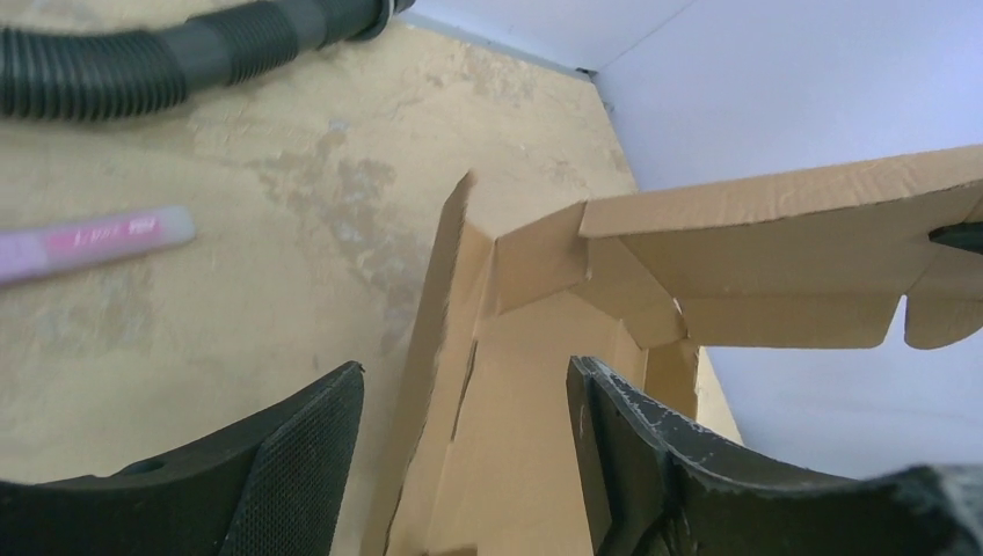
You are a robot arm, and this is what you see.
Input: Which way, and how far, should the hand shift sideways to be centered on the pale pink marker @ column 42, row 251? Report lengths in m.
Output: Just about 0.219 meters left.
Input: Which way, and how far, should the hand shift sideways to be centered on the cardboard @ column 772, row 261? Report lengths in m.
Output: Just about 0.203 meters right.
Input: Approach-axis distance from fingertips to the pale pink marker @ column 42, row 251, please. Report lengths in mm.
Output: It's 94 millimeters.
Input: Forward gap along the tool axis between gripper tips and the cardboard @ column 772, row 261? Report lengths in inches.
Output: 6.5 inches along the approach axis.
